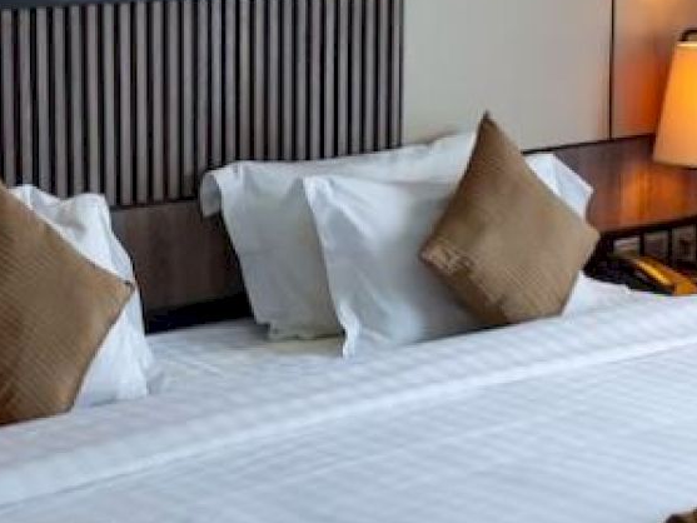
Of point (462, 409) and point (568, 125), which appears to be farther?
point (568, 125)

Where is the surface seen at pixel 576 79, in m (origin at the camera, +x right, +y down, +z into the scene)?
(0.49, -0.39, 5.02)

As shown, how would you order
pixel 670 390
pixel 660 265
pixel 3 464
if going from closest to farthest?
1. pixel 3 464
2. pixel 670 390
3. pixel 660 265

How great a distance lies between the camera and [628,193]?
206 inches

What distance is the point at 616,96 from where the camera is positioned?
16.8ft

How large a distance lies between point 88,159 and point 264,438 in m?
0.88

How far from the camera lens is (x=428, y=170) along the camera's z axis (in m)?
4.53

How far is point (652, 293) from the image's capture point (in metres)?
4.83

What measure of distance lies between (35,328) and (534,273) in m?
1.16

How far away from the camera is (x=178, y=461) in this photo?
3.23m

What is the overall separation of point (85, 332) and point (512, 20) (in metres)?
1.67

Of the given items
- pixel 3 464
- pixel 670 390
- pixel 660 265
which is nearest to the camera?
pixel 3 464

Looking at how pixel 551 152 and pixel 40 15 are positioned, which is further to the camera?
pixel 551 152

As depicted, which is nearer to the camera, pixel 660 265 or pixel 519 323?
pixel 519 323

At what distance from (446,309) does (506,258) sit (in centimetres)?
15

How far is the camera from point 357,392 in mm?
3603

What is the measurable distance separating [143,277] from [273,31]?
1.77 feet

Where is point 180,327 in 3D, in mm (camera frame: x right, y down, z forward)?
(-313, 123, 4281)

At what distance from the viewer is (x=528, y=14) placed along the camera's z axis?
192 inches

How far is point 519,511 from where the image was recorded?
9.91 feet

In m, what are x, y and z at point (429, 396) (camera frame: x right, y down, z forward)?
(0.13, 0.21, 3.66)

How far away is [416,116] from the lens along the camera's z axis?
15.3 feet

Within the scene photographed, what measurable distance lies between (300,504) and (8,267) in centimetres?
69
